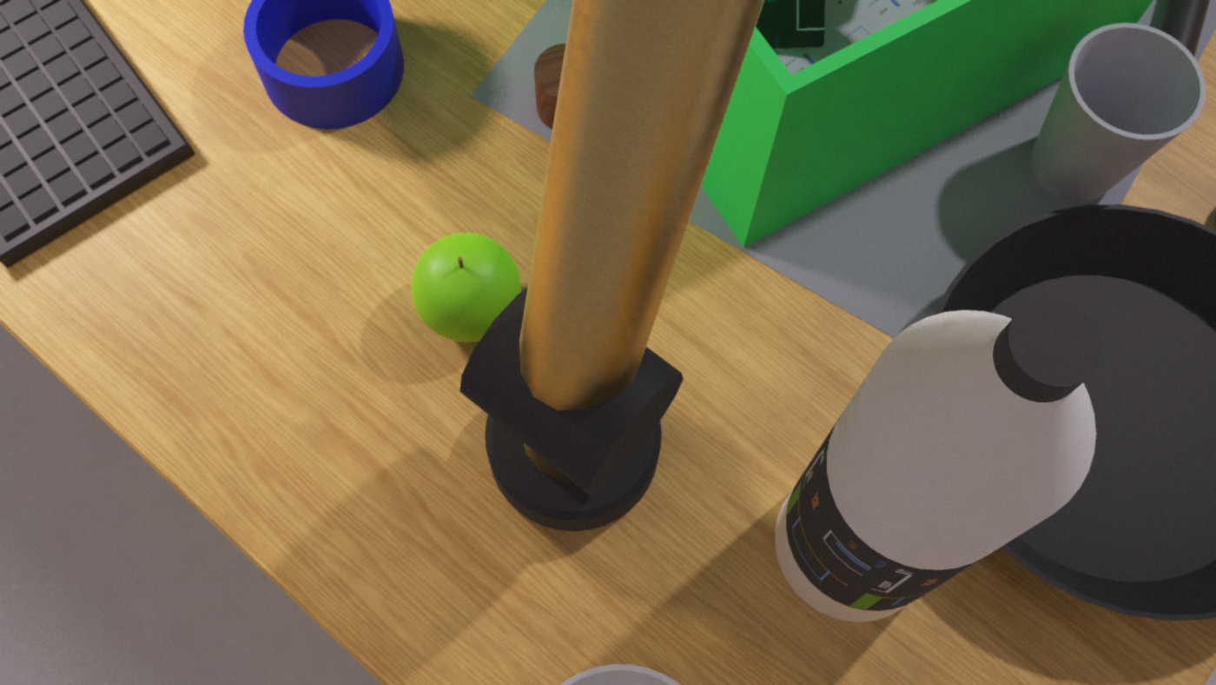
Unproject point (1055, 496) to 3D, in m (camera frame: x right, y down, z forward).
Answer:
(0.163, 0.056, 0.439)

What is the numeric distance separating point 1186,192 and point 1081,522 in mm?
235

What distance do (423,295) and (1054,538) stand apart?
0.38 metres

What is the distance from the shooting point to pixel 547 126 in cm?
76.7

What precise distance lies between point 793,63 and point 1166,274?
26.1cm

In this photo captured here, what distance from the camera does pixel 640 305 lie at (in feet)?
1.56

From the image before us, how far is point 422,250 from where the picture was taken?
736mm

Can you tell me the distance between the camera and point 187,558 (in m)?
1.38

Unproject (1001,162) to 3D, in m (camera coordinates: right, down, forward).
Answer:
(0.250, -0.114, 0.765)

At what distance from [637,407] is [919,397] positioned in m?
0.15

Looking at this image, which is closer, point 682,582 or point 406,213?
point 682,582

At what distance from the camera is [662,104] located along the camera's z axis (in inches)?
14.53

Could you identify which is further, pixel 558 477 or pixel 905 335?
pixel 558 477

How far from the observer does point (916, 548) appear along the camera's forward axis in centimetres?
48.8

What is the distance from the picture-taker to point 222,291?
72.4 cm

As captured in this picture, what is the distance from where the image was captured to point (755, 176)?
66.7 cm
